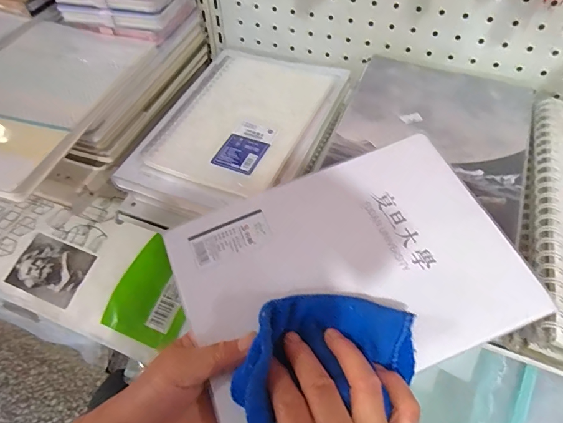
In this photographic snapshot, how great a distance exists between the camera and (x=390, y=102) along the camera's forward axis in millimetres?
440

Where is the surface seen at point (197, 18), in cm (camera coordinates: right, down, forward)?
(-11.5, -26.5, 54.7)

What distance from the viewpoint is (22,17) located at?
50.1cm

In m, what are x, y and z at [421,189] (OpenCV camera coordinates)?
(0.119, -0.019, 0.346)

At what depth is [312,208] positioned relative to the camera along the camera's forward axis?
34.3 centimetres

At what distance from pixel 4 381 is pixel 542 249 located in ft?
4.092

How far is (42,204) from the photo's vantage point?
632mm

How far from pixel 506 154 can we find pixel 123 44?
0.453 metres

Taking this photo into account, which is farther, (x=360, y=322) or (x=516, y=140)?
(x=516, y=140)

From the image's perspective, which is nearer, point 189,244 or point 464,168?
point 189,244

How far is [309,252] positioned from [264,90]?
23.8 centimetres

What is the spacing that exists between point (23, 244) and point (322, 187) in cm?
48.7

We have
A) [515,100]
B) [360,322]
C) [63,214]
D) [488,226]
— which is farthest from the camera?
[63,214]

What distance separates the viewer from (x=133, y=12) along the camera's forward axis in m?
0.473

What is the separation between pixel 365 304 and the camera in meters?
0.290

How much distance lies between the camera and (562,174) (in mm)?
387

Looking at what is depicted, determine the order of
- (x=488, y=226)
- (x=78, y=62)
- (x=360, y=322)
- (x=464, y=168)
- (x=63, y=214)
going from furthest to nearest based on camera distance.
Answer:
(x=63, y=214), (x=78, y=62), (x=464, y=168), (x=488, y=226), (x=360, y=322)

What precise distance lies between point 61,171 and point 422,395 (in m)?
0.504

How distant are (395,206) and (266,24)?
33.1 centimetres

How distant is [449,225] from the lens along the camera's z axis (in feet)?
1.075

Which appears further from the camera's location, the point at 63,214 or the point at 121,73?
the point at 63,214

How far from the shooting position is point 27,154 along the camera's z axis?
1.210 feet

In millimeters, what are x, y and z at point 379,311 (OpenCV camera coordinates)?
(69, 70, 284)
